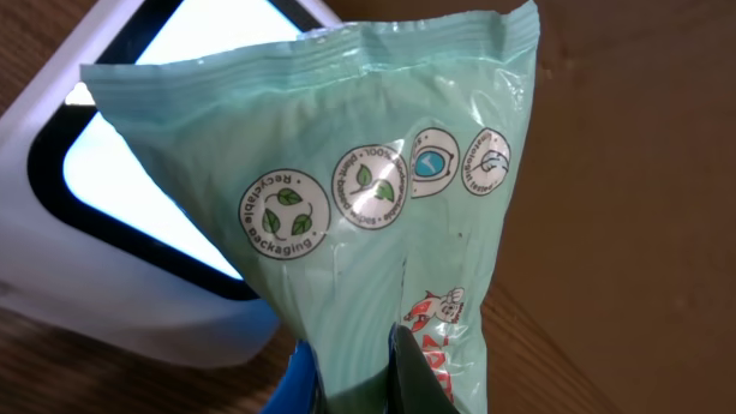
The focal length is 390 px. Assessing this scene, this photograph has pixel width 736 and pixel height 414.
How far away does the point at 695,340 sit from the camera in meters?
0.285

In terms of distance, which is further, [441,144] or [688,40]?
[688,40]

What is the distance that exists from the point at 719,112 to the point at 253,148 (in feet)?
0.620

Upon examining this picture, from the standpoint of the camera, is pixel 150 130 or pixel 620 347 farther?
pixel 620 347

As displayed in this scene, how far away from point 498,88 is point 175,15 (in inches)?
3.33

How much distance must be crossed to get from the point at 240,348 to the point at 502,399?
0.811 feet

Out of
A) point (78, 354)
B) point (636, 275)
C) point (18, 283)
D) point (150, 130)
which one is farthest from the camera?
point (636, 275)

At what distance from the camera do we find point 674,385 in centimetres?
34.4

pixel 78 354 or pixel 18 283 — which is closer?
pixel 18 283

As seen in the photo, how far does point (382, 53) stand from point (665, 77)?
139 mm

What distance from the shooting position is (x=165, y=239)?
4.01 inches

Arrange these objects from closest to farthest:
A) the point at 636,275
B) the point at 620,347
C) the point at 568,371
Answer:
the point at 636,275 → the point at 620,347 → the point at 568,371

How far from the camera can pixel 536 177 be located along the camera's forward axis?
224mm

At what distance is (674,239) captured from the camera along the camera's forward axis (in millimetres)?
221

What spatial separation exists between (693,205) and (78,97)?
0.259 m

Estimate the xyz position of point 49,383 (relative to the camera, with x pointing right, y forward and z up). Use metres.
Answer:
(-0.110, 0.131, -0.061)

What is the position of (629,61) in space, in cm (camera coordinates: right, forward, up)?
(10.6, 15.9, 5.9)

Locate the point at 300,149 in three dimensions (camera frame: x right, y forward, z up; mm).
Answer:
(-13, 74, 11)

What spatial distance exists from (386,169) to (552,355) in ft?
1.150

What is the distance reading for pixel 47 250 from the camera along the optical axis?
0.091 metres

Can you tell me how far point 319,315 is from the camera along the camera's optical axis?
0.075 meters

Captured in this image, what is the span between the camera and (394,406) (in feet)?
0.241

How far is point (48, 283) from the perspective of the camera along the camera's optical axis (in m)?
0.096
